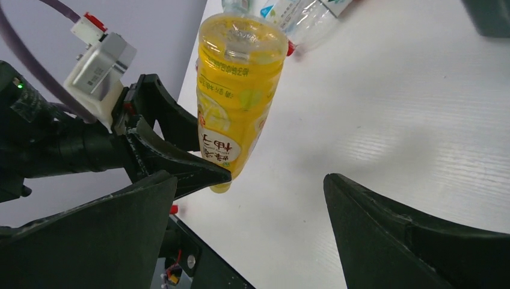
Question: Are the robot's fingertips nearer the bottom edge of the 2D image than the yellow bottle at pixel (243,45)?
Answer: yes

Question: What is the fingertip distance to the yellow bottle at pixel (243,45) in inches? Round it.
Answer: 4 inches

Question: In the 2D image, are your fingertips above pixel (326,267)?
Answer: yes

